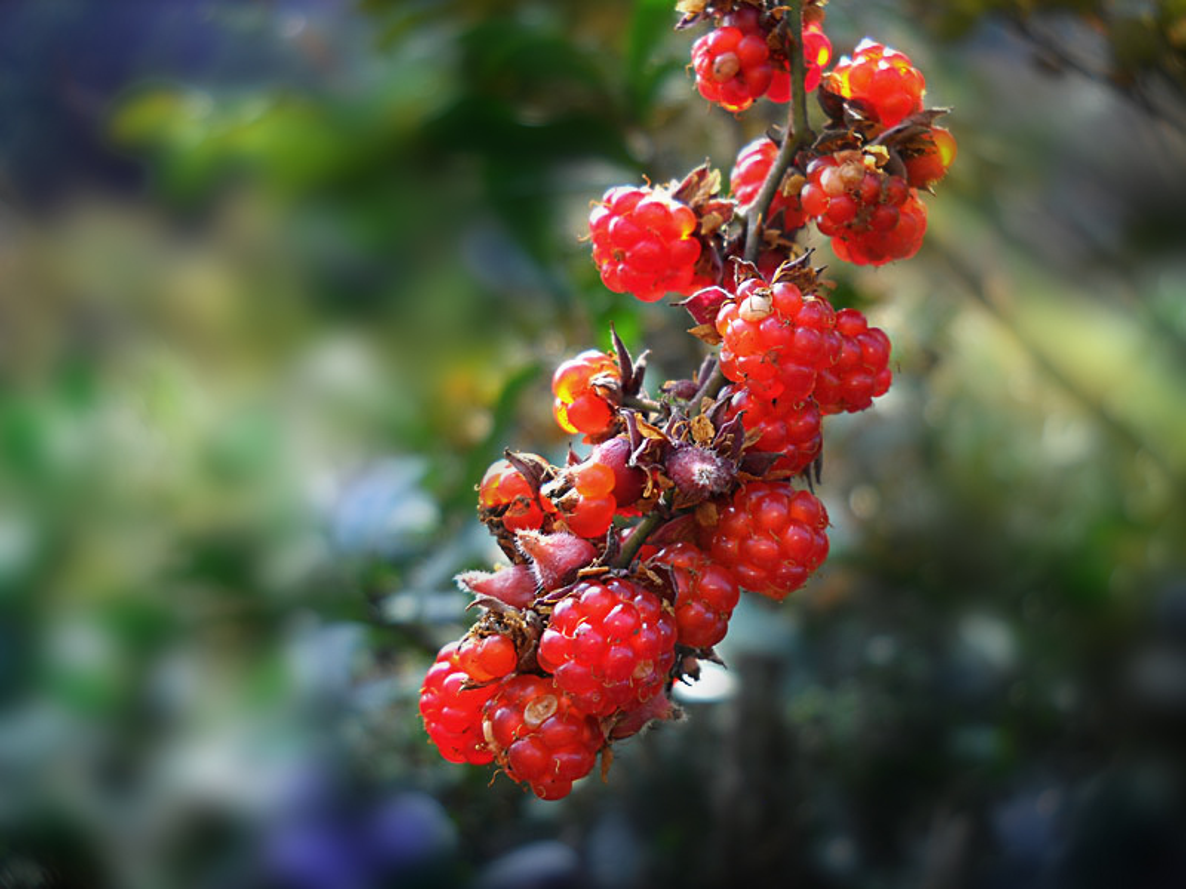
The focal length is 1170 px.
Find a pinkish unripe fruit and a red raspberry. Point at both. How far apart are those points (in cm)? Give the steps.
Pinkish unripe fruit: at (555, 556), depth: about 11.1 cm
Red raspberry: at (610, 645), depth: about 10.2 cm
Difference across the image: about 0.8 cm
Depth difference = 11.1 - 10.2 = 0.9 cm
Straight-line distance = sqrt(difference across the image^2 + depth difference^2) = sqrt(0.8^2 + 0.9^2) = 1.2 cm
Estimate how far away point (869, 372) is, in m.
0.121
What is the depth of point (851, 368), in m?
0.120
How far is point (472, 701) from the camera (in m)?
0.112
